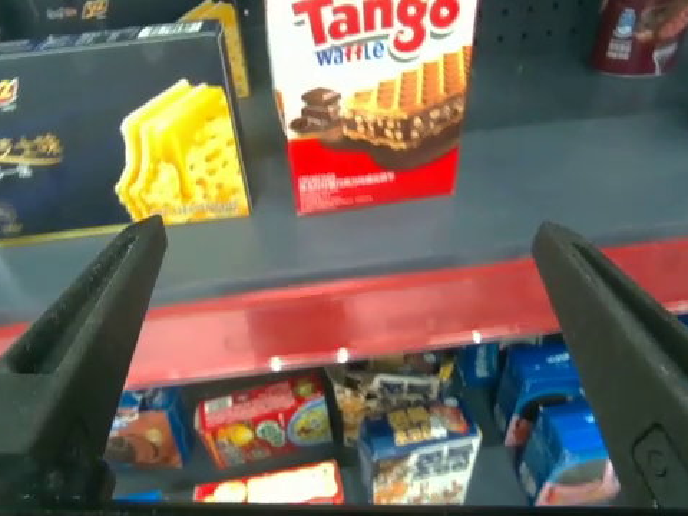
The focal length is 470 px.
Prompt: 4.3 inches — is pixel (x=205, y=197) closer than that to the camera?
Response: No.

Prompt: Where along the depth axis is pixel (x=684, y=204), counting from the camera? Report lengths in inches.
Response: About 11.1 inches.

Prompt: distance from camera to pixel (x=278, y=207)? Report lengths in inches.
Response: About 11.5 inches.

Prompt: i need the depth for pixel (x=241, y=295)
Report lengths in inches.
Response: About 9.3 inches.

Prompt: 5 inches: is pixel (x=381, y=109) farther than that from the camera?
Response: Yes.

